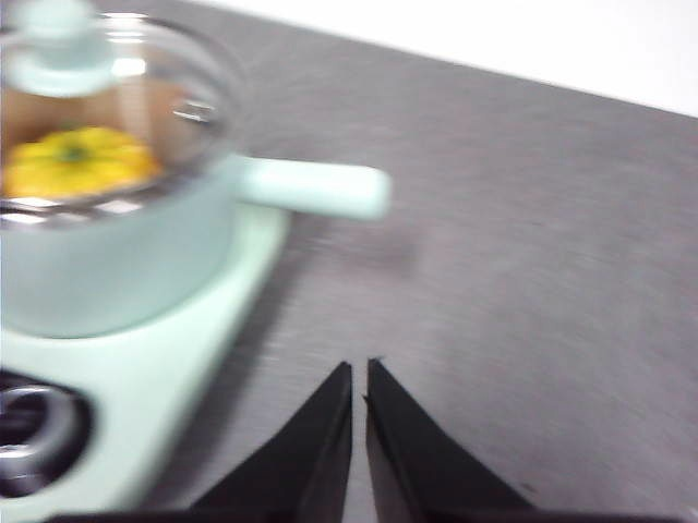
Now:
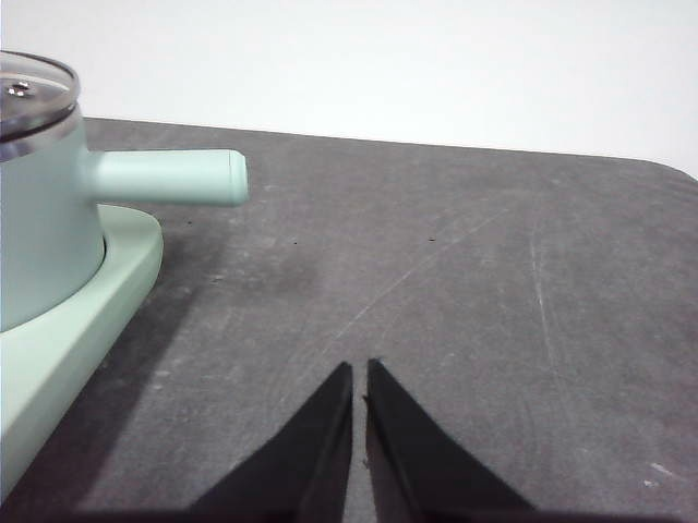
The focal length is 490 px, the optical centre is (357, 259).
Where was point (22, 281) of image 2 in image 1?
[176, 280]
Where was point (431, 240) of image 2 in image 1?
[535, 223]
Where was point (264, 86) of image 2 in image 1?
out of view
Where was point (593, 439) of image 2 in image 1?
[649, 485]
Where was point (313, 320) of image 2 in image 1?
[408, 308]
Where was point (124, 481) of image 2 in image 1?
[247, 447]
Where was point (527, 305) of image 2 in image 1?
[618, 323]
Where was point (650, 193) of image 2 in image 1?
out of view
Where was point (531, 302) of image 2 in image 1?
[624, 320]
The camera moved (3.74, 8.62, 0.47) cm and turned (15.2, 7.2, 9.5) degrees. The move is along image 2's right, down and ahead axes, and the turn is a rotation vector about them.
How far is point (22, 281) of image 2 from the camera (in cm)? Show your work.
In image 1: (176, 280)
Lens distortion: small
With the camera's turn undone = (176, 280) rotated by (-15.2, -7.2, -9.5) degrees = (107, 459)
Disparity in y = 459 - 281 = 178 px
Pixels from centre = 459 - 259 = 200 px
Depth = (focal length * move down - pixels from centre * move ahead) / disparity = (490 * 8.62 - 200 * 0.47) / 178 = (4223.8 - 94) / 178 = 4129.8 / 178 = 23.2 cm
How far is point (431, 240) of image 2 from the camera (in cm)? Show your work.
In image 1: (535, 223)
Lens distortion: small
With the camera's turn undone = (535, 223) rotated by (-15.2, -7.2, -9.5) degrees = (472, 329)
Disparity in y = 329 - 240 = 89 px
Pixels from centre = 329 - 259 = 70 px
Depth = (focal length * move down - pixels from centre * move ahead) / disparity = (490 * 8.62 - 70 * 0.47) / 89 = (4223.8 - 32.9) / 89 = 4190.9 / 89 = 47.1 cm
